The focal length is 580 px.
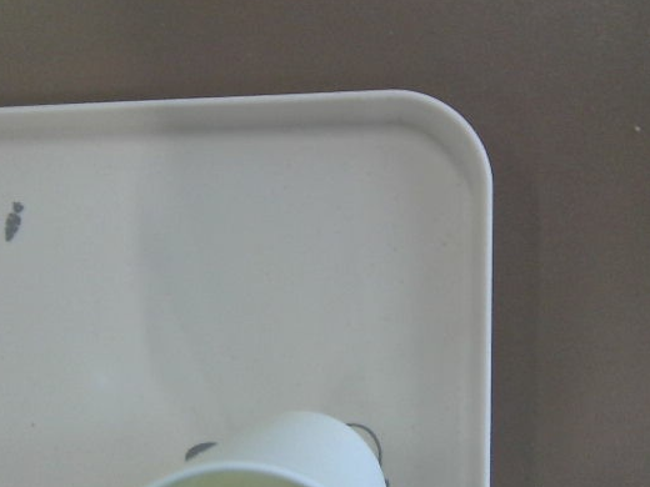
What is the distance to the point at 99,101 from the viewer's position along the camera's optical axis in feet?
0.786

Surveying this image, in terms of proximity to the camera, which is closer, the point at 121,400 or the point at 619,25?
the point at 619,25

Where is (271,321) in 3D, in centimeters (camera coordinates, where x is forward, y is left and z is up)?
(22.3, 2.0, -3.0)

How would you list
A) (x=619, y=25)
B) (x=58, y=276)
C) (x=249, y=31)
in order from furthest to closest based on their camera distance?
1. (x=58, y=276)
2. (x=249, y=31)
3. (x=619, y=25)

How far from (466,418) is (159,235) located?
13.8 centimetres

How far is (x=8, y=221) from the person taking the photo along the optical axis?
0.818 ft

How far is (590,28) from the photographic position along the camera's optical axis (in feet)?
0.643

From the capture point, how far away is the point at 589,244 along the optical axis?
0.649 ft

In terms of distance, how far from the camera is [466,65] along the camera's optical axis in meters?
0.206

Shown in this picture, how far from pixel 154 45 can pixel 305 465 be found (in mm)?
169

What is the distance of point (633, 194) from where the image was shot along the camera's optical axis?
194 mm

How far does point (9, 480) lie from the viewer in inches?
9.95

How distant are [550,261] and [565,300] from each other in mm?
15

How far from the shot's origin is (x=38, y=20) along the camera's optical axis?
0.804 feet

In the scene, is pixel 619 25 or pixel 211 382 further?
pixel 211 382

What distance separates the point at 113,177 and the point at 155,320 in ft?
0.198

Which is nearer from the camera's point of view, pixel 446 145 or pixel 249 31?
pixel 446 145

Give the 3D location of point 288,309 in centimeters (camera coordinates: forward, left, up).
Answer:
(22.2, 1.4, -2.5)

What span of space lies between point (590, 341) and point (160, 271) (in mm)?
164

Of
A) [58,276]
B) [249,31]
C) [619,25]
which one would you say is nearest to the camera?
[619,25]

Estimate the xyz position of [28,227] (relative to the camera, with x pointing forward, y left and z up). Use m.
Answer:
(0.247, 0.125, 0.007)

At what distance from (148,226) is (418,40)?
127mm

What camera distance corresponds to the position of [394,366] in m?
0.212
